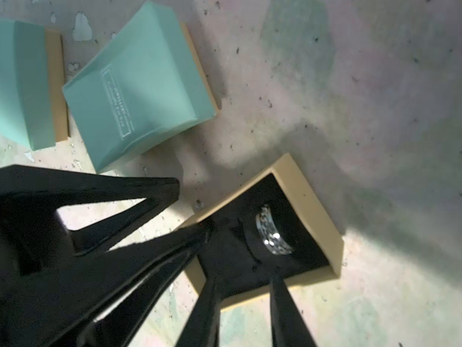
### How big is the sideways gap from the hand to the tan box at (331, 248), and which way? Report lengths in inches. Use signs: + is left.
-1.5

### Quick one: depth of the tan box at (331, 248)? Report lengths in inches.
4.0

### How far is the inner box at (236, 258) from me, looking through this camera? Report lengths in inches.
4.9

